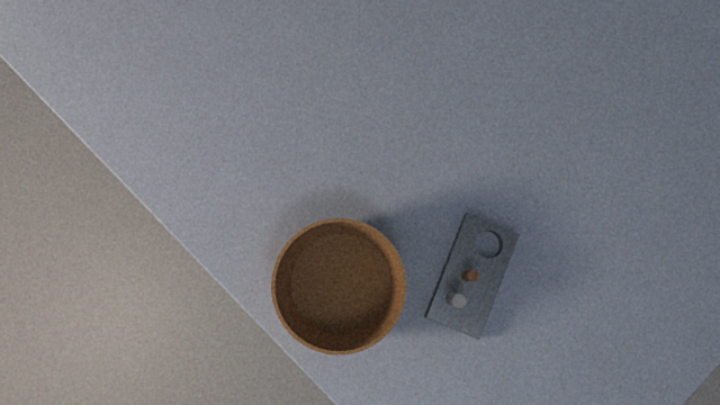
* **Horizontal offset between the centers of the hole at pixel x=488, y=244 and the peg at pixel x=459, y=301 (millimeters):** 70
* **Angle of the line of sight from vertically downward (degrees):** 6
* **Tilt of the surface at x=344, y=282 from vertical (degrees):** 90
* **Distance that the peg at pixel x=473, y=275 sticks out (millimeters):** 39
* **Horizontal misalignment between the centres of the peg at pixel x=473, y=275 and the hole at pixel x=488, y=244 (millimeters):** 41
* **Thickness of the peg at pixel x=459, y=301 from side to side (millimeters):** 14
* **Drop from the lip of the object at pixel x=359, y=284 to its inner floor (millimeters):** 78
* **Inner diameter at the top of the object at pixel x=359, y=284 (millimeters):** 122
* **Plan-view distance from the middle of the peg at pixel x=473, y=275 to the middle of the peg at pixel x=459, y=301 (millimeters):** 29
